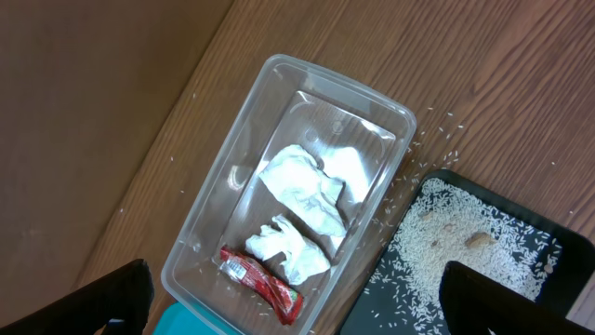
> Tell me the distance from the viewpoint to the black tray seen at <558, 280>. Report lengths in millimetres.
336mm
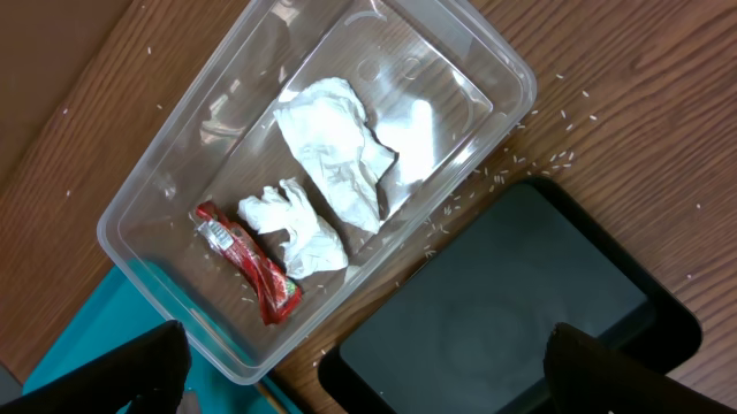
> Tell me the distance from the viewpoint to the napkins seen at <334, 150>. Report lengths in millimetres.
328mm
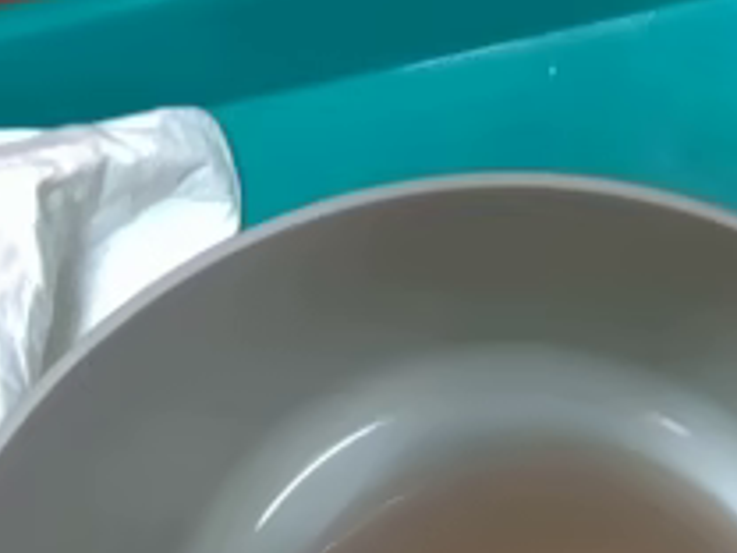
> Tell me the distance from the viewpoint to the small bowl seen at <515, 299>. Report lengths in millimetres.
125mm
